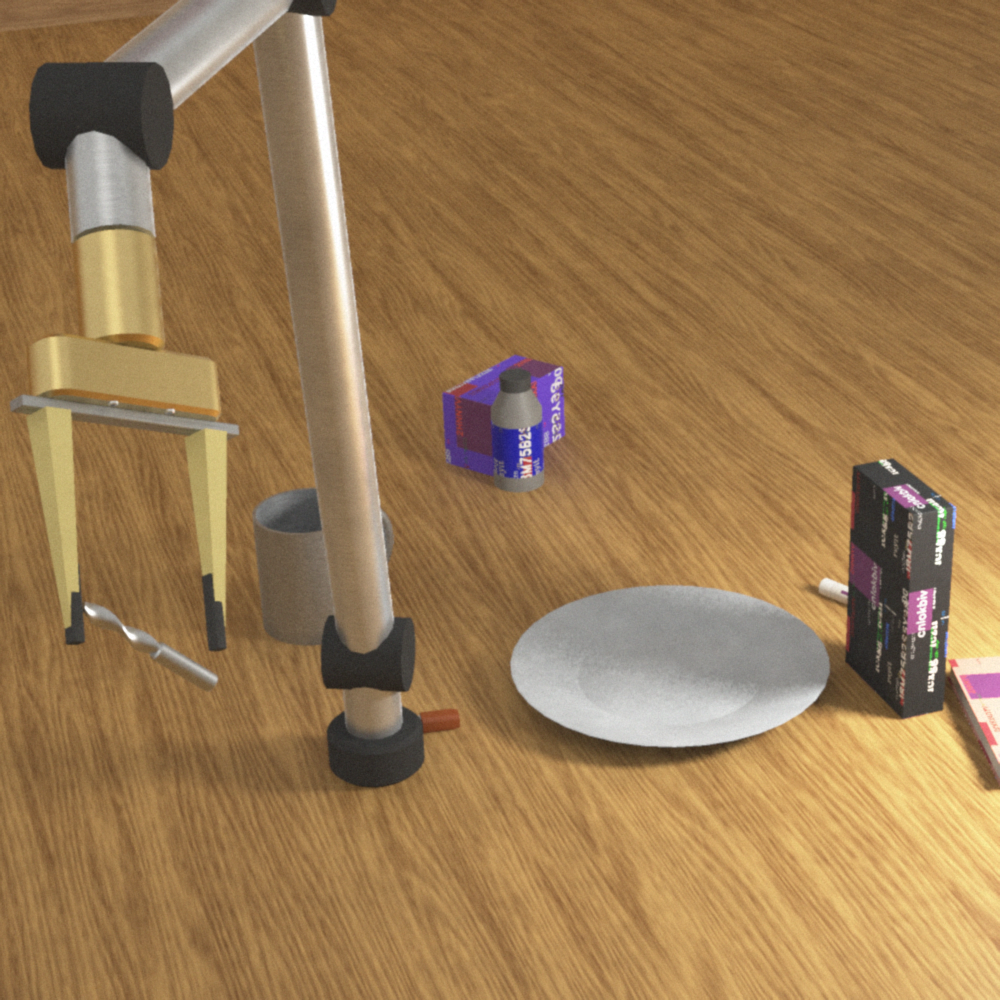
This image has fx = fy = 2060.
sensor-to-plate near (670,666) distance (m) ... 1.66
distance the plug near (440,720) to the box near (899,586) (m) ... 0.36
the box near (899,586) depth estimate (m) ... 1.55
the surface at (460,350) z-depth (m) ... 2.32
